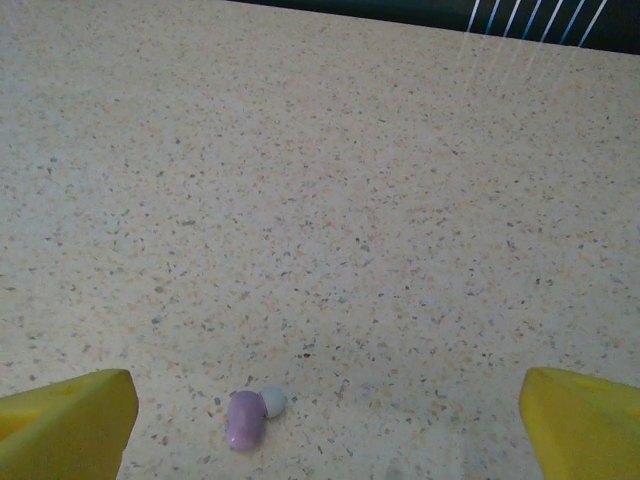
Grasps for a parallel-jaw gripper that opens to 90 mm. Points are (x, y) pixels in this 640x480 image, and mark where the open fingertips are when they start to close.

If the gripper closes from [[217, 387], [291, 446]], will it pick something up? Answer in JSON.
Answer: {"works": true}

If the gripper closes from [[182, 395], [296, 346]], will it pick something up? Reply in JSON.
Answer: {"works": false, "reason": "misses"}

